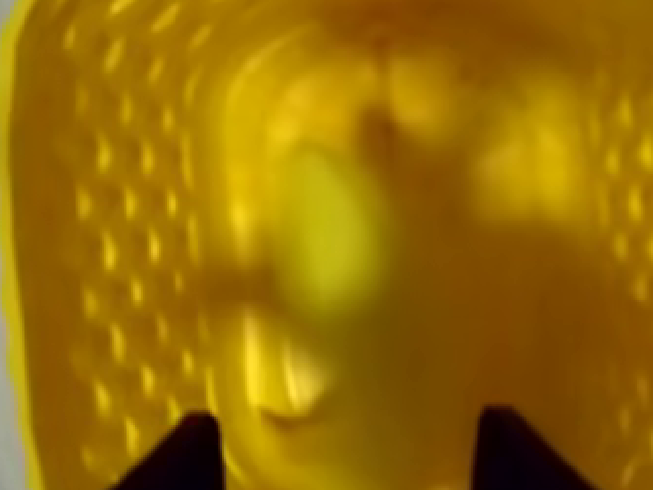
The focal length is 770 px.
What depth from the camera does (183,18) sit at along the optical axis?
22.5 cm

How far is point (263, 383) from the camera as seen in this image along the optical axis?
27.0 centimetres

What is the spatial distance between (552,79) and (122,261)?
15.2 cm

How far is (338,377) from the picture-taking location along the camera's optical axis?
26.8 cm

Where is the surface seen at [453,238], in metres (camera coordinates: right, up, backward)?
(0.043, 0.002, -0.259)

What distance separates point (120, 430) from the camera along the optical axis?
210 mm

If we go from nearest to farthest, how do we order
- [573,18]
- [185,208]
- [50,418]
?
1. [50,418]
2. [573,18]
3. [185,208]

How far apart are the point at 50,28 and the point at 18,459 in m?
0.201

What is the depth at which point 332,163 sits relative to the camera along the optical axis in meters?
0.265

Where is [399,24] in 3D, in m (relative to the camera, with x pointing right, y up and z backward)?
(0.024, 0.076, -0.255)

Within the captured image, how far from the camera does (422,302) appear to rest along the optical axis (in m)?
0.262

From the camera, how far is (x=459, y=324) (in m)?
0.260

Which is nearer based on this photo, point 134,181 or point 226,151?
point 134,181

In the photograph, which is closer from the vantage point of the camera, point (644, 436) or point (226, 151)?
point (644, 436)

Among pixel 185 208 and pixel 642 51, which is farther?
pixel 185 208

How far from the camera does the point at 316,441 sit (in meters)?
0.270

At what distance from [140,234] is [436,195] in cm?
10.0

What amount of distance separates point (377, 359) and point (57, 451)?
0.396 ft

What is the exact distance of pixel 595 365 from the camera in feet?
0.787

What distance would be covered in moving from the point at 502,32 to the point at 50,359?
17.6 centimetres

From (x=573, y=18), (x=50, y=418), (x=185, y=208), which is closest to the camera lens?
(x=50, y=418)

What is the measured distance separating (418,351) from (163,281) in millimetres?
91

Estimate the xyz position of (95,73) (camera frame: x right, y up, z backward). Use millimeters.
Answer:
(-64, 48, -202)
